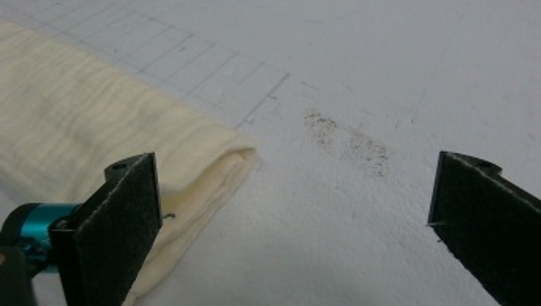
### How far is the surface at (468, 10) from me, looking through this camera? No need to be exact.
27 cm.

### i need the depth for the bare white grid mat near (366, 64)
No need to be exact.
22 cm.

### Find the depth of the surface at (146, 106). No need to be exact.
16 cm.

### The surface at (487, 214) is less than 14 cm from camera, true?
Yep.

